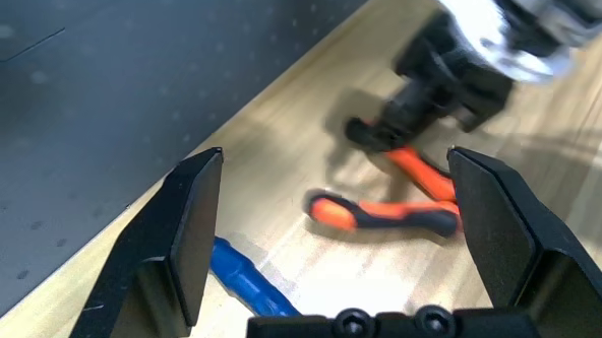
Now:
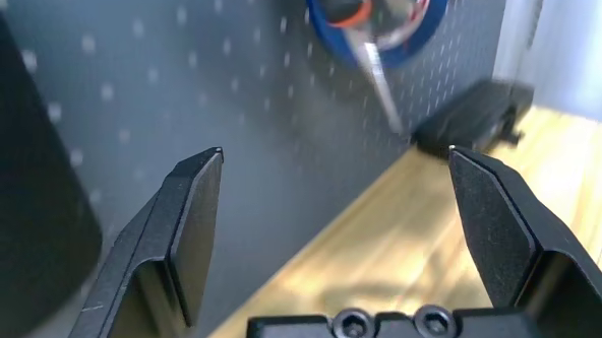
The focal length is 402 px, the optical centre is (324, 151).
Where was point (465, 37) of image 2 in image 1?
out of view
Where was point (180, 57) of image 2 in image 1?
out of view
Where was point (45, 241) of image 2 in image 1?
out of view
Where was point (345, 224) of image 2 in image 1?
[323, 55]
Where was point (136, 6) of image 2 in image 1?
out of view
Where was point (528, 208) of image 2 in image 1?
on the gripper
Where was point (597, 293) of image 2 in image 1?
on the gripper
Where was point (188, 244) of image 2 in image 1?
on the gripper
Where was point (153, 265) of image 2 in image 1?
on the gripper
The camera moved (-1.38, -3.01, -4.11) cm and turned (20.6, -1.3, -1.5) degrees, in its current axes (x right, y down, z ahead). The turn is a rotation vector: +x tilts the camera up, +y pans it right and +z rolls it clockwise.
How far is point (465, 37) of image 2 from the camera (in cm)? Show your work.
Same point in image 1: out of view, so can't triangulate
Depth by eye ≈ 56.7 cm
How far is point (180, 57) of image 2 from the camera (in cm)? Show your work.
Same point in image 1: out of view, so can't triangulate
Depth by eye ≈ 22.1 cm
